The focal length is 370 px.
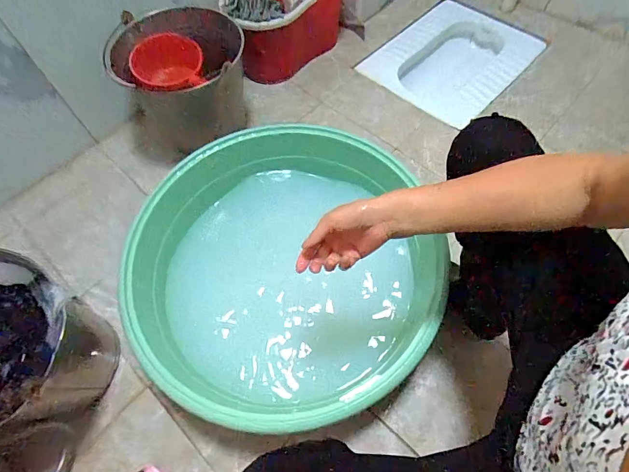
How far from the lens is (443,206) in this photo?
0.442 metres

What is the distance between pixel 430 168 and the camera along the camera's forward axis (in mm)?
1074

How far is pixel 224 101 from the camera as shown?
3.563 ft

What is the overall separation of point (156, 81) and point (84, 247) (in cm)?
50.7

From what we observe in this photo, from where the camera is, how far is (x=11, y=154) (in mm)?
973

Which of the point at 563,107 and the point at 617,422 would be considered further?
the point at 563,107

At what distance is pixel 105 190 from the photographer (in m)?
1.072

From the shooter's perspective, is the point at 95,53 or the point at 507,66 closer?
the point at 95,53

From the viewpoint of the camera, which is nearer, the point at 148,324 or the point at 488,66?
the point at 148,324

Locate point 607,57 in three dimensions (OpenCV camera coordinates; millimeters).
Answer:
(996, -607, 1247)

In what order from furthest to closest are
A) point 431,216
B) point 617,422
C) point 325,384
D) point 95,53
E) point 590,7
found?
1. point 590,7
2. point 95,53
3. point 325,384
4. point 431,216
5. point 617,422

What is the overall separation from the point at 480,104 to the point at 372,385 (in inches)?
41.64

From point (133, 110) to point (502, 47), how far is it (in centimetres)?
127.0

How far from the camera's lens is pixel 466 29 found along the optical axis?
139.4cm

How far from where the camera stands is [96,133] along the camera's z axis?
3.548 feet

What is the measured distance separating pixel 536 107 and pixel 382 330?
1039 millimetres

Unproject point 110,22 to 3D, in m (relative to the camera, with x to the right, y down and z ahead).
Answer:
(-0.550, -0.577, 0.992)

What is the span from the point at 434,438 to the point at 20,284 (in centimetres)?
83.9

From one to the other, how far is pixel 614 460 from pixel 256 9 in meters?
1.215

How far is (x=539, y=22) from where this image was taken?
134.7 centimetres

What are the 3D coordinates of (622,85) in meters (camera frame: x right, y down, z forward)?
(1.035, -0.505, 1.233)

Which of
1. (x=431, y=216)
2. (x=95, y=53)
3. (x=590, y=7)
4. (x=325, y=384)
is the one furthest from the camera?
(x=590, y=7)

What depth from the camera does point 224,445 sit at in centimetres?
78.0
